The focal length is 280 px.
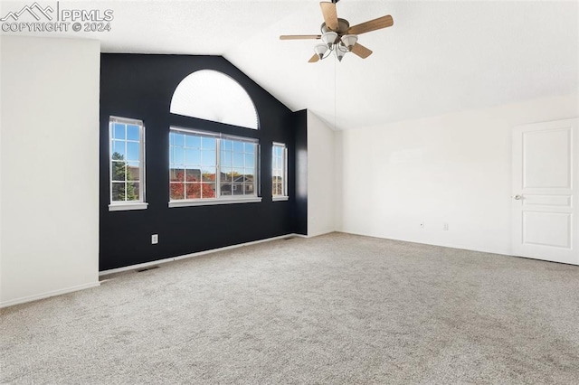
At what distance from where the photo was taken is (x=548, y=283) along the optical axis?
3090 millimetres

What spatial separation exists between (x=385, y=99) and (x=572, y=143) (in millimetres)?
2555

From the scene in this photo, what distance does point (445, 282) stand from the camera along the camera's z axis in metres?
3.12

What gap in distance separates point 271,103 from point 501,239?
4550mm

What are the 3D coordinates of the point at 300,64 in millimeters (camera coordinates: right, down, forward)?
(177, -2003, 4410)

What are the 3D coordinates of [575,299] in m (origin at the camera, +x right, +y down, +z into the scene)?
(2.69, 1.01, 2.65)

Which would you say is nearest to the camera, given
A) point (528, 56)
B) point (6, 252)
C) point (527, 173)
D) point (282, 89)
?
point (6, 252)

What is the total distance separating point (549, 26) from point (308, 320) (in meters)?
3.81

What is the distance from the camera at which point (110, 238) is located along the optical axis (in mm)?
3457

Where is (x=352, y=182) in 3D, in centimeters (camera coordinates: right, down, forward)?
(137, -23, 614)

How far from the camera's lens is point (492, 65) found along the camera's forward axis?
3588mm

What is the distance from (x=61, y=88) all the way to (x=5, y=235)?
4.84ft

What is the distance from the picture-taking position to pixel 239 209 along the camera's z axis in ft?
16.0

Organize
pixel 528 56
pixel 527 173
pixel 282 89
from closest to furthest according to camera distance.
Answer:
pixel 528 56
pixel 527 173
pixel 282 89

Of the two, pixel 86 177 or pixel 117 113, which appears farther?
pixel 117 113

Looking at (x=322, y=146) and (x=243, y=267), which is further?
(x=322, y=146)

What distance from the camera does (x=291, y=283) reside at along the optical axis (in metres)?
3.11

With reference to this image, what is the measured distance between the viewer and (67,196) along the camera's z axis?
9.30 feet

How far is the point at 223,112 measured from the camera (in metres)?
4.73

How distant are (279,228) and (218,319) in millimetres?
3401

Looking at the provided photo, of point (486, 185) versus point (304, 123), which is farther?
point (304, 123)

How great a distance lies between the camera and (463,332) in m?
2.06

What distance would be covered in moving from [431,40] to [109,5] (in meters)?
3.45
